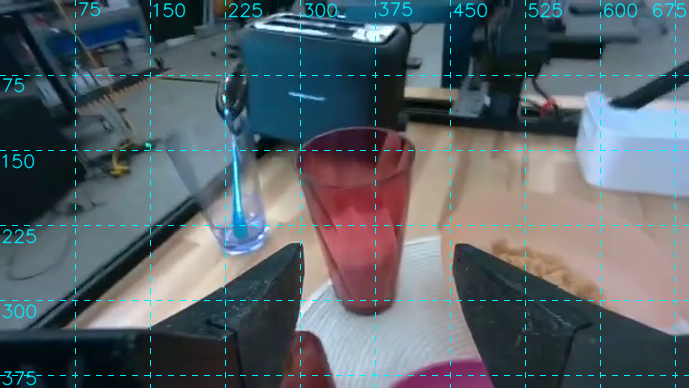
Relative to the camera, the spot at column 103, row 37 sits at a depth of 356.1 cm.
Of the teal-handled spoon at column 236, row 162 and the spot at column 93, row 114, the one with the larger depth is the spot at column 93, row 114.
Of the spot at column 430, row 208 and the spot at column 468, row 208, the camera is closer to the spot at column 468, row 208.
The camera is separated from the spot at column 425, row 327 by 31.5 cm.
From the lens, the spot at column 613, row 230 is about 31.2 cm away.
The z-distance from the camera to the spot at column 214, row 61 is 423.1 cm.
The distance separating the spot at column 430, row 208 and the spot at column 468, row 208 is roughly 10.6 cm.
